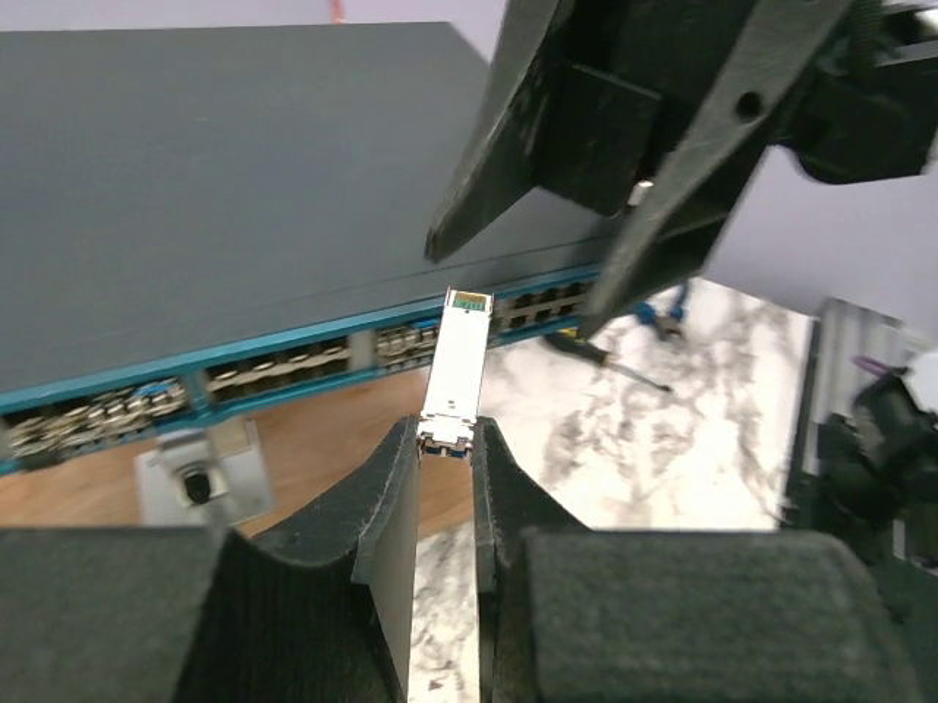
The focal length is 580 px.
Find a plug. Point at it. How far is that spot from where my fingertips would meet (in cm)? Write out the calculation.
Where the fingertips would meet: pixel (447, 431), depth ≈ 14.9 cm
Plug: pixel (456, 361), depth ≈ 15.2 cm
Ahead = object depth − fingertip depth = 15.2 − 14.9 = 0.3 cm
Right of the fingertips ≈ 0.2 cm
Down from the fingertips ≈ -1.8 cm
Total distance = √(ahead² + right² + down²) = √(0.3² + 0.2² + (-1.8)²) = 1.8 cm
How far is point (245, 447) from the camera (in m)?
0.459
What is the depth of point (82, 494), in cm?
47.8
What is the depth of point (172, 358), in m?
0.207
